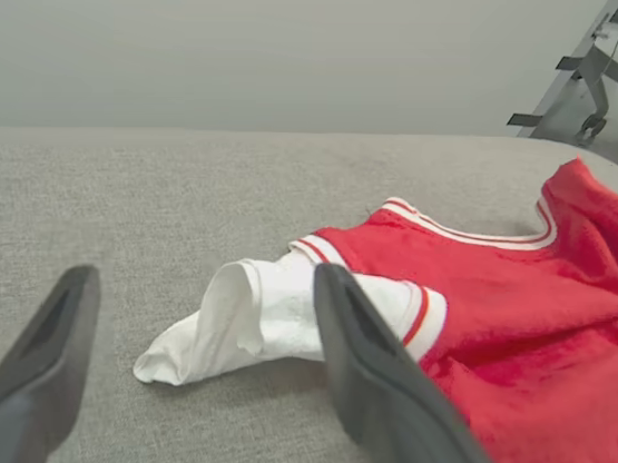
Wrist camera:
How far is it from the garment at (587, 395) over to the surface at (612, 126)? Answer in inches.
81.2 inches.
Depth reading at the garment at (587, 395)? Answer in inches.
9.9 inches.
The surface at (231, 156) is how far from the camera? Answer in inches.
15.0 inches.
